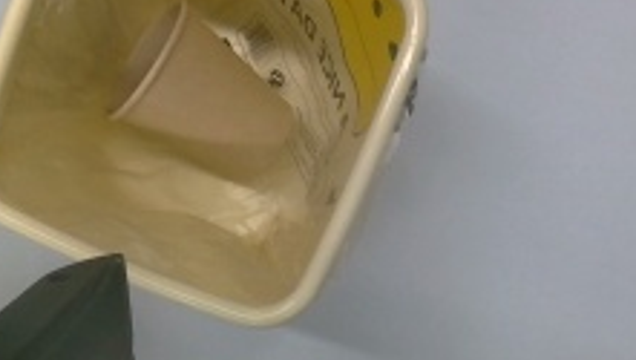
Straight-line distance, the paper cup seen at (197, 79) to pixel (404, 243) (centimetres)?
I'd say 16.9 cm.
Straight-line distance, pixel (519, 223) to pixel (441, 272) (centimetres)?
I'd say 5.9 cm.
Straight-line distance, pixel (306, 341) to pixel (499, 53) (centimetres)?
I'd say 22.1 cm.
